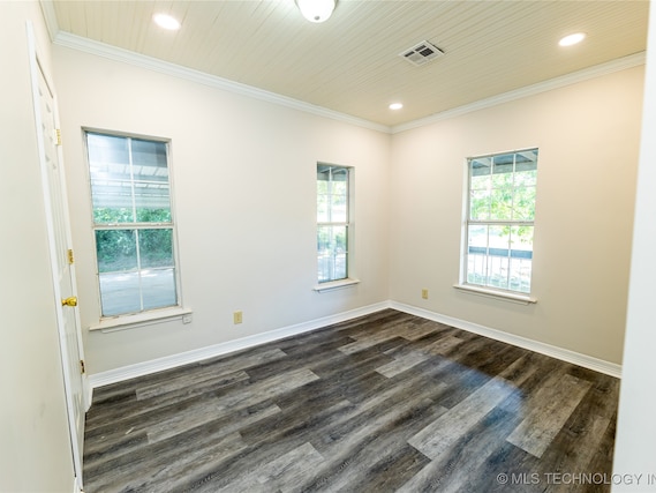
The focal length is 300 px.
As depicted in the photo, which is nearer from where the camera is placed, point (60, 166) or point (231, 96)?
point (60, 166)

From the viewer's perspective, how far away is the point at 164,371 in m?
2.73

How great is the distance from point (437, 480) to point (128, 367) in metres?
2.53

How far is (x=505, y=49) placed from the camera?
227cm

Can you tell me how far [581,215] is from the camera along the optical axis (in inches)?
105

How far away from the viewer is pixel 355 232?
4.09 m

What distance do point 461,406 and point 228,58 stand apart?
10.9 feet

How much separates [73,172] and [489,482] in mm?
3417

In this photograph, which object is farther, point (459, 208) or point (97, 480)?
point (459, 208)

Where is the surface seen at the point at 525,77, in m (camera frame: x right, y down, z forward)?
(1.87, -1.59, 2.73)

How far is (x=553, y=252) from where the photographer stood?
286 centimetres

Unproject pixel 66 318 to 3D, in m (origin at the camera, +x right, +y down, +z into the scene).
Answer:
(-1.40, 0.38, 1.65)

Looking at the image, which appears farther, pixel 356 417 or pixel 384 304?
pixel 384 304

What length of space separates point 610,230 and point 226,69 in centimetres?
370

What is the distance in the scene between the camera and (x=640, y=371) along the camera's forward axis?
569 millimetres

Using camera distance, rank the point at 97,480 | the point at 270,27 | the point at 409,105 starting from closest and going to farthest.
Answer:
1. the point at 97,480
2. the point at 270,27
3. the point at 409,105

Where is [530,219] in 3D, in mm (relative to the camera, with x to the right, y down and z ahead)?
(2152, -278, 3048)

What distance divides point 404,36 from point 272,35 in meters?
0.96

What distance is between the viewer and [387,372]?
8.79 feet

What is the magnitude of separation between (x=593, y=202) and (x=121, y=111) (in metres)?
4.14

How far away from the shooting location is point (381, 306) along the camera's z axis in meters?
4.48

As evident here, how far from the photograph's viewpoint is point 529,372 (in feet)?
8.64

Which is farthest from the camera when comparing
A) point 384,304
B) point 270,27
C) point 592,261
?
point 384,304
